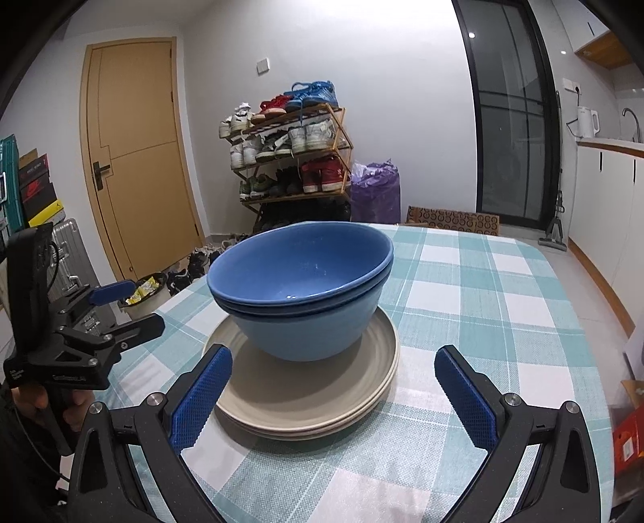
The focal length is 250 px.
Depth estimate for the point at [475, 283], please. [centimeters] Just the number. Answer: 34.9
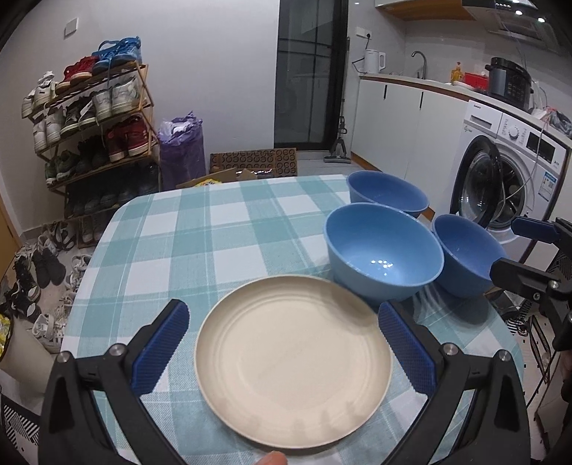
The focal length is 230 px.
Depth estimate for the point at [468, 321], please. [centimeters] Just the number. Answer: 25.0
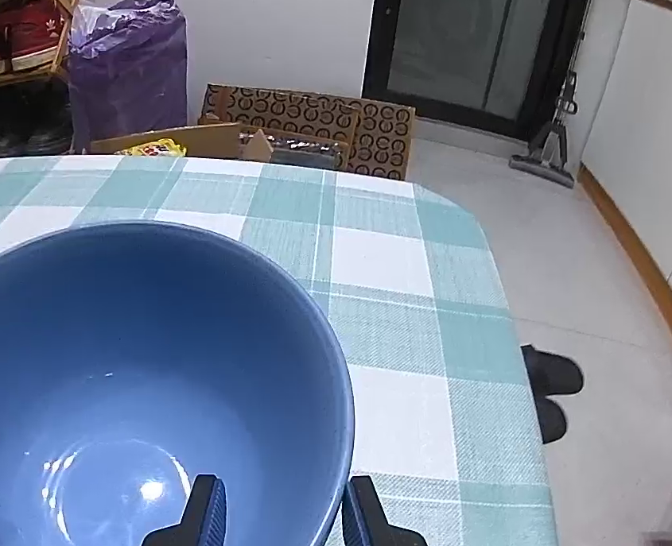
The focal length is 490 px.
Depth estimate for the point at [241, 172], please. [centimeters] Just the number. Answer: 47.1
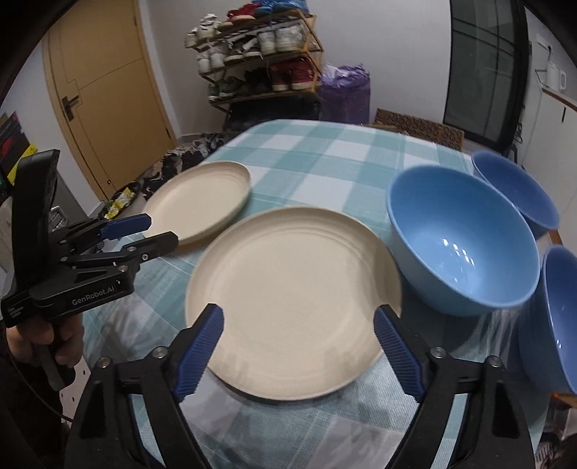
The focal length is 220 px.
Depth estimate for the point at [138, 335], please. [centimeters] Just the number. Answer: 19.6
